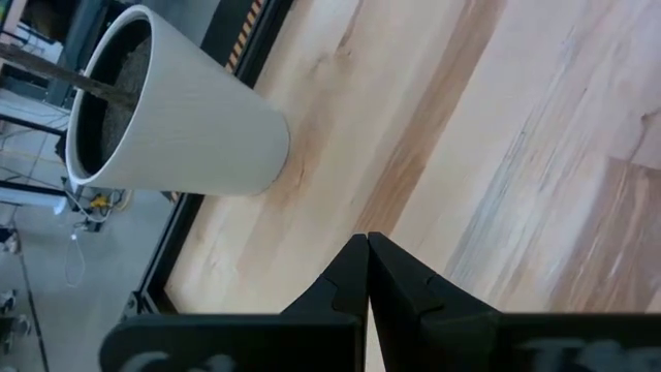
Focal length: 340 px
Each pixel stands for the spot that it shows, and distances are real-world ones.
Prompt: Tell me the distance between pixel (61, 38) and pixel (642, 255). Roughly is fine. Tell me briefly.
Response: Approximately 110 inches.

Prompt: How far off is pixel (7, 142) from whoever took this picture? Roughly is fine. Answer in a sentence.
Response: The camera is 105 inches from pixel (7, 142).

Prompt: Could you check if pixel (61, 38) is closer to the camera than 200 inches? Write 1 for yes and 0 for no.
Response: 1

Prompt: Nearer to camera: pixel (71, 205), or pixel (530, 159)? Answer in a sentence.
Response: Pixel (530, 159) sits closer.

